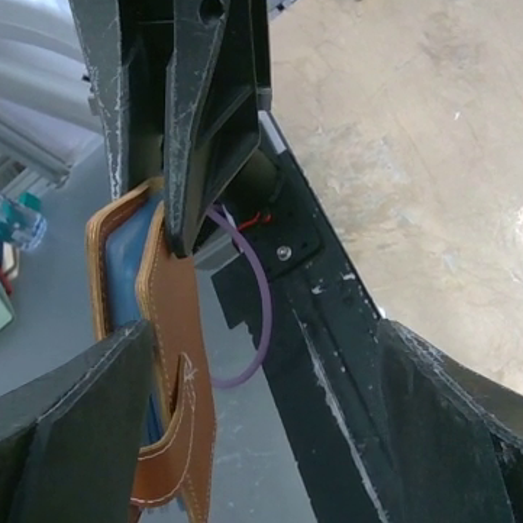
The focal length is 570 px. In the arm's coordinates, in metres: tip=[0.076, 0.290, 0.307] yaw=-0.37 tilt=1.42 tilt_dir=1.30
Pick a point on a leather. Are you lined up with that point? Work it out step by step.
Leather: pixel (176, 465)
Going straight down, the gripper lands at: (510, 480)
Offset right in the picture: about -0.040 m
Offset up in the picture: about -0.027 m (measured in the arm's xy plane; from this camera angle, the point appears above the landing spot)
Picture right, in the arm's axes = (cos(yaw), sin(yaw)) = (cos(-0.37), sin(-0.37)) = (0.932, -0.362)
Picture up, in the arm's axes = (-sin(yaw), cos(yaw)) = (0.362, 0.932)
Move = offset right * picture right + offset up * picture up = -0.040 * (0.932, -0.362) + (-0.027) * (0.362, 0.932) = (-0.047, -0.011) m
Target = tip + move = (0.076, 0.290) + (-0.047, -0.011) = (0.029, 0.279) m
Distance to move = sqrt((-0.047)^2 + (-0.011)^2) = 0.048 m
Lined up (within 0.02 m)? 0.048 >= 0.02, so no
